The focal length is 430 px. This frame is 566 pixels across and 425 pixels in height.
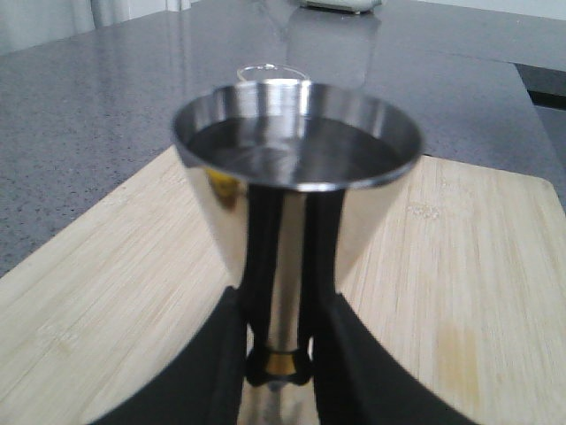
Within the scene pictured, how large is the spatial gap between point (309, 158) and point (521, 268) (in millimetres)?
194

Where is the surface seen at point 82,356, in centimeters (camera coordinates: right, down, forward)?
(-8.0, 6.4, 17.5)

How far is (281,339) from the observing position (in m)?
0.100

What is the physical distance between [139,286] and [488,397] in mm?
158

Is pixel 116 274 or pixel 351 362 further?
pixel 116 274

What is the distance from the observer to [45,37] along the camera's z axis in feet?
1.962

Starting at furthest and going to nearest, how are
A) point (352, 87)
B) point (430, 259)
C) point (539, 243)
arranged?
1. point (352, 87)
2. point (539, 243)
3. point (430, 259)

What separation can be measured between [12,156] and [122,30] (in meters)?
0.416

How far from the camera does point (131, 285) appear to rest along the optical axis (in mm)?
209

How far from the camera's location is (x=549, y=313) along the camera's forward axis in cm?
21.5

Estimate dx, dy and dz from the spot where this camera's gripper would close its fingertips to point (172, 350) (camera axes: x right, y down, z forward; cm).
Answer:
(-4.5, 3.1, 6.4)

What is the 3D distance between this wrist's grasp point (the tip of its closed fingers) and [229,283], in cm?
10.2

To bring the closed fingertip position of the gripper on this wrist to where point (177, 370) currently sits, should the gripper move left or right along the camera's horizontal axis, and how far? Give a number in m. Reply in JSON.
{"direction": "left", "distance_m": 0.018}

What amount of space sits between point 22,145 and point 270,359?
1.078 ft

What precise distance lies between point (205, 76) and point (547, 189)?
38.2 centimetres

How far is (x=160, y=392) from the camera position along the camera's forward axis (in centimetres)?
6.8

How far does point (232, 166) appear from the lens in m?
0.098

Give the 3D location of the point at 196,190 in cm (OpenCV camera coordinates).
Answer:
(-1.6, -0.1, 7.9)

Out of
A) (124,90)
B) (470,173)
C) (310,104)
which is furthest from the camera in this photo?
(124,90)

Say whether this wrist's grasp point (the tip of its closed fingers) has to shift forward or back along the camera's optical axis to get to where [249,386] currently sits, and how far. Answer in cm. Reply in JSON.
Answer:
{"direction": "back", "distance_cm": 2.8}

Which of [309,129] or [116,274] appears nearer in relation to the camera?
[309,129]

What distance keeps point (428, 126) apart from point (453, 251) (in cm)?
23.2

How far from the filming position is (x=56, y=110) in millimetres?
413

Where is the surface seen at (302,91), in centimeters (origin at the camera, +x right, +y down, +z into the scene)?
(0.4, -2.4, 10.1)

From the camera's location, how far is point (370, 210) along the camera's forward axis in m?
0.073

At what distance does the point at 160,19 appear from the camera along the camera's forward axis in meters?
0.769

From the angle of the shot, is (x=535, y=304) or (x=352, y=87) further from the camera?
(x=352, y=87)
